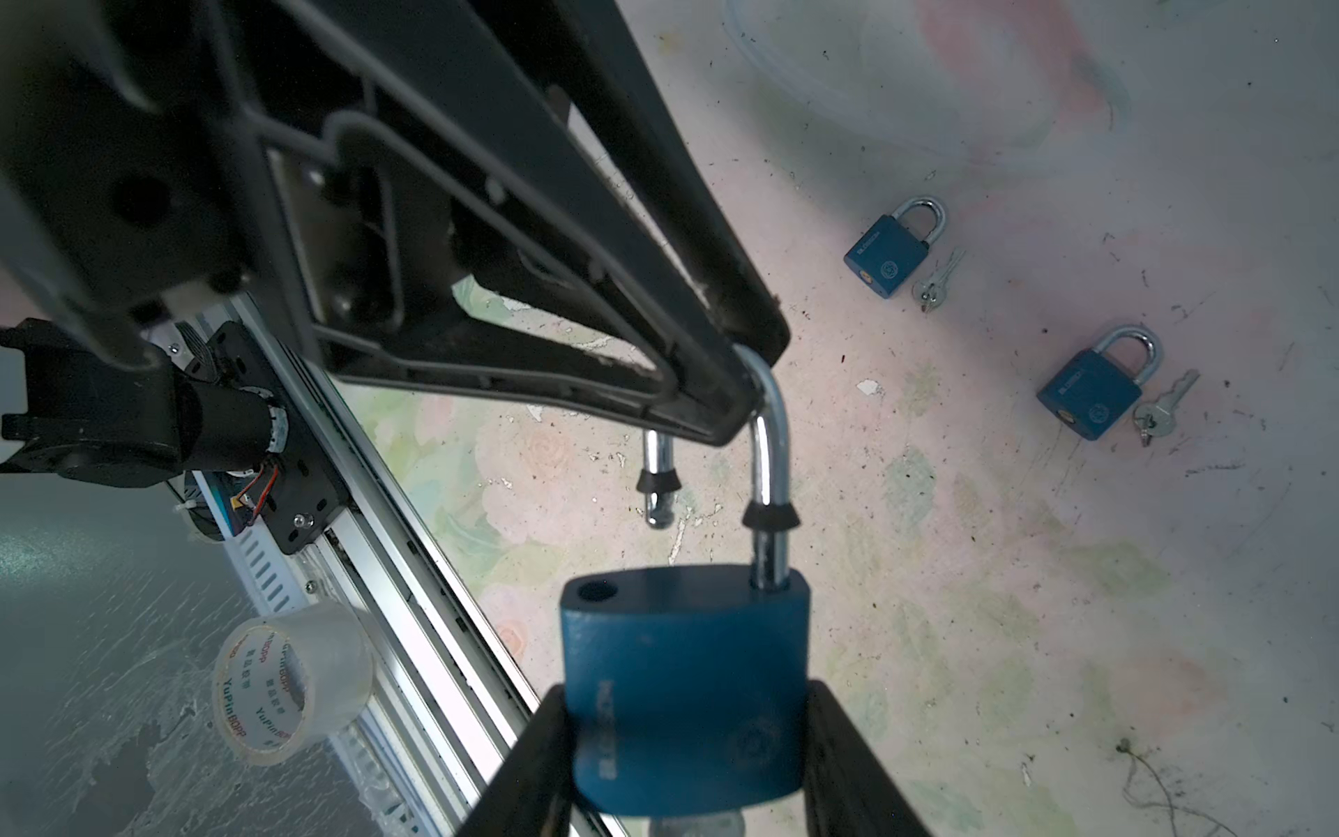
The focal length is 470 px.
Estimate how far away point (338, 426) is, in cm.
39.5
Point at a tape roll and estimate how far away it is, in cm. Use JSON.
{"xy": [318, 635], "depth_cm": 34.1}
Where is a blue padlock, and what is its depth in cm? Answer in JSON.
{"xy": [890, 251], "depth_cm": 29.9}
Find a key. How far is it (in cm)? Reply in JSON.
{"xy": [1155, 413], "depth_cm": 27.3}
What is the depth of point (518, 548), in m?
0.35
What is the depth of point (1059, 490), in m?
0.28
